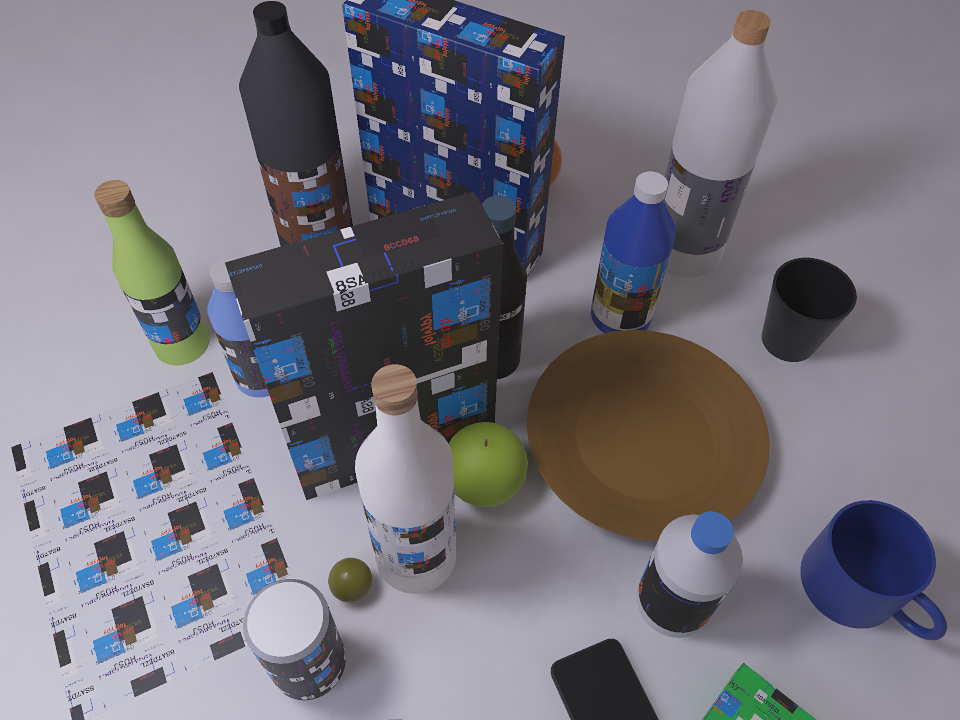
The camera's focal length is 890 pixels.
Q1. I'd like the distance from the camera to the can at 295,638.
A1. Looks like 67.4 centimeters.

Q2. I'd like the distance from the camera to the bottle at 718,145.
A2. Looks like 87.0 centimeters.

Q3. I'd like the distance from the camera to the spot at pixel 353,635.
A3. Looks like 79.7 centimeters.

Q4. I'd like the distance from the camera to the spot at pixel 283,630.
A4. Looks like 67.7 centimeters.

Q5. I'd like the distance from the camera to the spot at pixel 802,267.
A5. Looks like 94.0 centimeters.

Q6. I'd like the distance from the camera to the spot at pixel 348,119.
A6. Looks like 118.1 centimeters.

Q7. The spot at pixel 329,664 — depth?
A7. The spot at pixel 329,664 sits about 72.3 centimeters away.

Q8. How far does the spot at pixel 461,386 lie from the point of view of this shot?
A8. Estimated at 81.2 centimeters.

